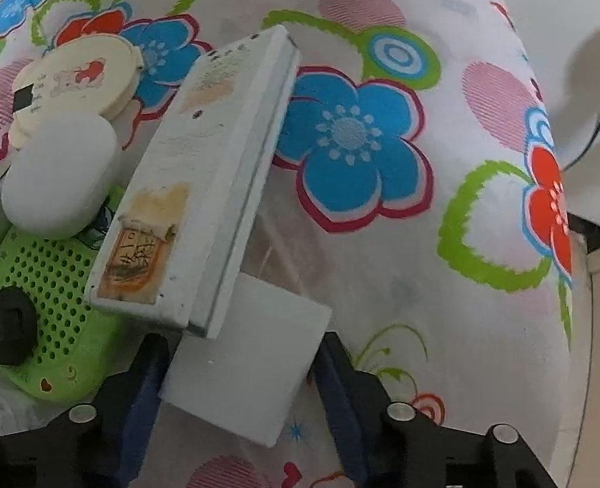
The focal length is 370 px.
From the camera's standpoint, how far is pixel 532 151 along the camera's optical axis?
0.542ft

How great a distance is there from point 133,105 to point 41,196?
0.07 m

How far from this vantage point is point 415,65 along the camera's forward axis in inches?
6.84

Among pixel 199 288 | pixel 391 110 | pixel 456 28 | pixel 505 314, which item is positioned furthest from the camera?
pixel 456 28

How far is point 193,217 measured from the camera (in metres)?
0.10

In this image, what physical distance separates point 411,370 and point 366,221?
60mm

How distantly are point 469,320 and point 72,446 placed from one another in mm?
139

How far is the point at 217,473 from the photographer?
109 mm

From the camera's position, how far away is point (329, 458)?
0.11 metres

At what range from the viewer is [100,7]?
7.01 inches

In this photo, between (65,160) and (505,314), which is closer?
(65,160)

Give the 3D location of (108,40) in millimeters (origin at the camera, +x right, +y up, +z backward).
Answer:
(-99, 113, -157)

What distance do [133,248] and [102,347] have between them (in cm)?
4.2

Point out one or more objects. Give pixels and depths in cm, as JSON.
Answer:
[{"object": "white square block", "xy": [249, 367], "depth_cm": 10.4}]

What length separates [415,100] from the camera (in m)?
0.17

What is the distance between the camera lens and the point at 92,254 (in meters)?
0.12

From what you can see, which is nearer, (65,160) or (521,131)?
(65,160)

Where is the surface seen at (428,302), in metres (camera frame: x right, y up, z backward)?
(0.050, -0.022, -0.135)
